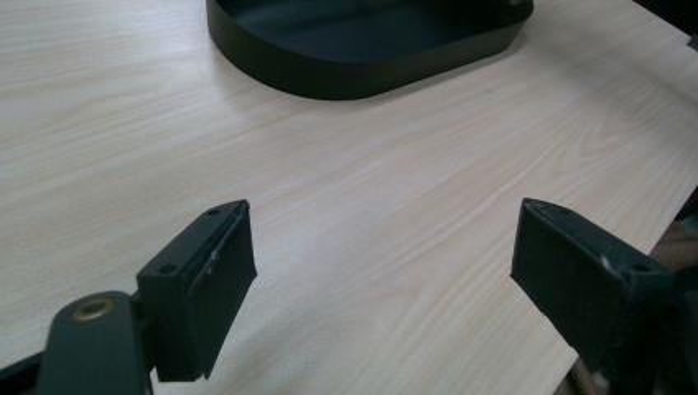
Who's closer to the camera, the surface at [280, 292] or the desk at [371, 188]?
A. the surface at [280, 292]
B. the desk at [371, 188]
A.
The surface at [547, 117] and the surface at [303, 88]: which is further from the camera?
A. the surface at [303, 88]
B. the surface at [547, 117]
B.
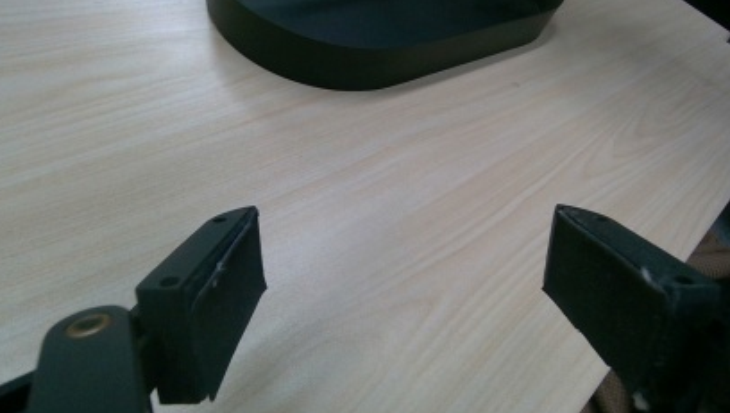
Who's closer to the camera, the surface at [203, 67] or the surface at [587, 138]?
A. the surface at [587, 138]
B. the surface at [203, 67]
B.
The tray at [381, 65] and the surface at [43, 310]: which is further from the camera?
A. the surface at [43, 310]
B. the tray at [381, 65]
B.
